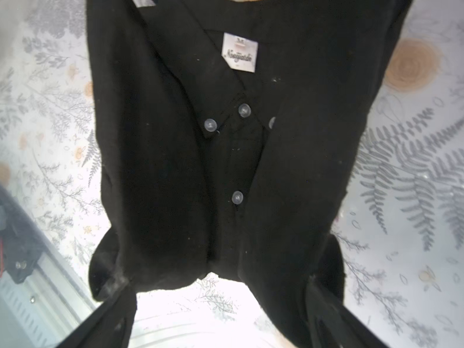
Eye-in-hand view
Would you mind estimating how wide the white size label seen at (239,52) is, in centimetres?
3.3 centimetres
